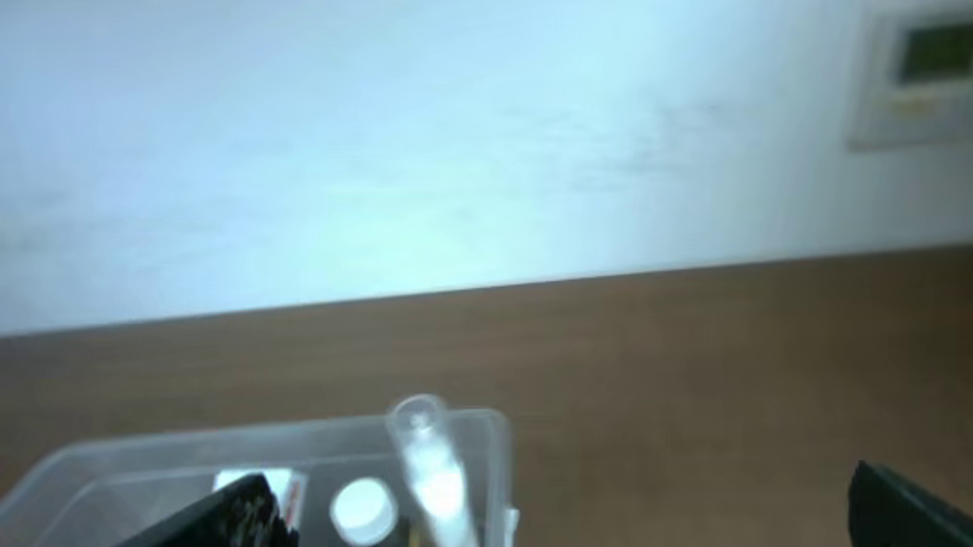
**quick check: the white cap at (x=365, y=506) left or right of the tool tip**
Confirmed: left.

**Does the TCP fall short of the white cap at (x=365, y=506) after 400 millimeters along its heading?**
no

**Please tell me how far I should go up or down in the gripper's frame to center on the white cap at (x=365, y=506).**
That's 150 millimeters down, gripper frame.

